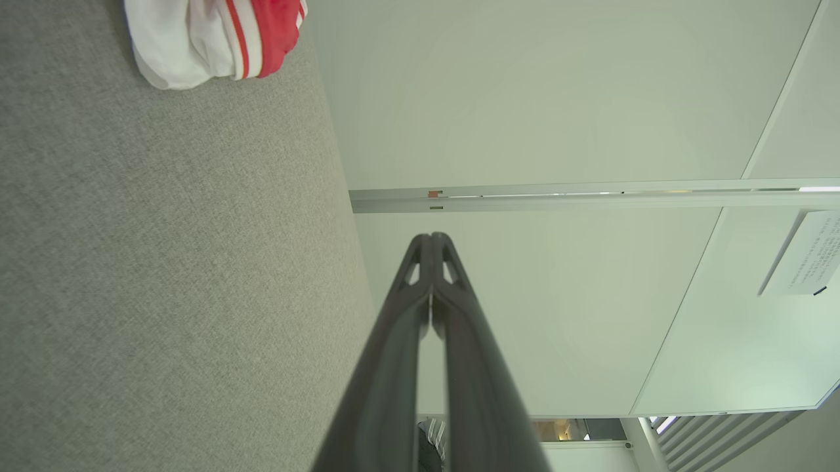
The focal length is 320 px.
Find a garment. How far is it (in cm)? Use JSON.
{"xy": [202, 40], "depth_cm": 17.0}
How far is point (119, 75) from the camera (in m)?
0.137
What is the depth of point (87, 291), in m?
0.129
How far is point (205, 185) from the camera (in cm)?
18.8
